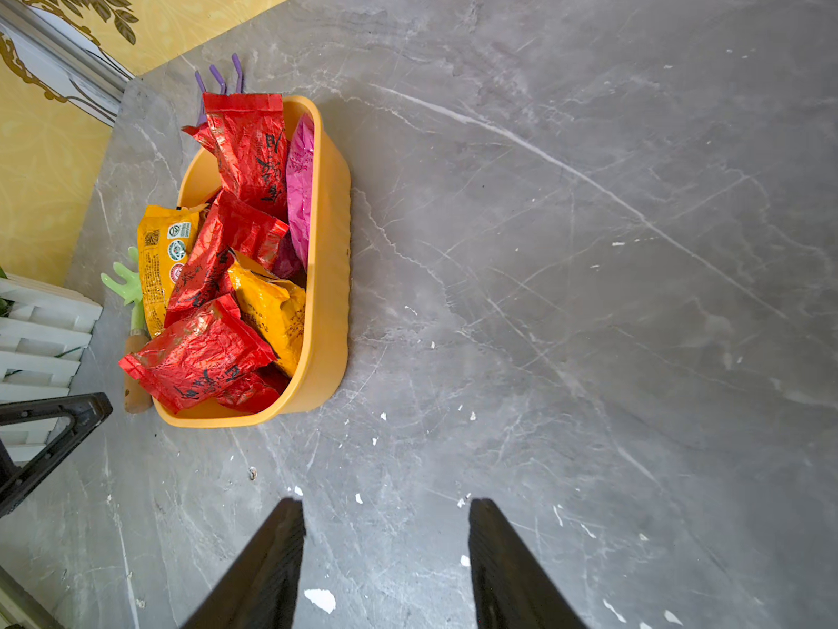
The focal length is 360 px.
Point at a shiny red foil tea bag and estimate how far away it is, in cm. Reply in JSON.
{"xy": [240, 228], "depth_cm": 25.4}
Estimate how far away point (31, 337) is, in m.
0.426
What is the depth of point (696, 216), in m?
0.200
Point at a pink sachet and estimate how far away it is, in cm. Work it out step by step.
Location: (300, 153)
Opposite edges: (296, 252), (301, 118)
Apparent size = sqrt((301 - 296)^2 + (252 - 118)^2) = 134 px
Real size ≈ 10.4 cm
Depth = focal length * real size / apparent size = 360 * 10.4 / 134 = 27.9 cm
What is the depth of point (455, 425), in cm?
23.2
